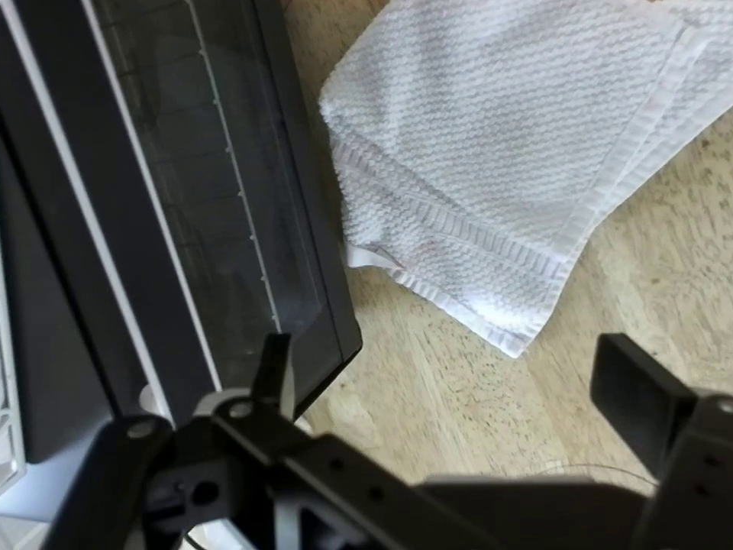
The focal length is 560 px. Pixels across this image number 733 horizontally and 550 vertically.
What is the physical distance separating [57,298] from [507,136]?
233 millimetres

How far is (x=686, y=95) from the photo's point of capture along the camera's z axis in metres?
0.28

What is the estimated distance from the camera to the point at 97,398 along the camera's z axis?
0.676 ft

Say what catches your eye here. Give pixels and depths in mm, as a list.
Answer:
- white cloth (482, 153): 315 mm

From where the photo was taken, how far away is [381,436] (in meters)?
0.43

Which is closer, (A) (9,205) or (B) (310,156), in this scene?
(A) (9,205)

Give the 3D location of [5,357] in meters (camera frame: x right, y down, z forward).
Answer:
(-0.139, 0.032, 0.209)

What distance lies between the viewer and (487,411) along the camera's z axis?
15.46 inches

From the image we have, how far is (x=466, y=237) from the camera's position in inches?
13.32

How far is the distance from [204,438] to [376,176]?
255 millimetres

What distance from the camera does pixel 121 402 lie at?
8.04 inches

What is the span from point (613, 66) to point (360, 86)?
13.0 cm

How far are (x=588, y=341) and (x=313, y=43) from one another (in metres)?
0.25

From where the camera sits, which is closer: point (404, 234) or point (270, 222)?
point (270, 222)

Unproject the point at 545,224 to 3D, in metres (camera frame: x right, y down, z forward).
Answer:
(0.099, -0.028, 0.318)

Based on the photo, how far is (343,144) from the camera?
33.9cm

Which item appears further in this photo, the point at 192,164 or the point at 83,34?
the point at 192,164

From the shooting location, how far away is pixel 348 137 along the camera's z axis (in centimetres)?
32.8
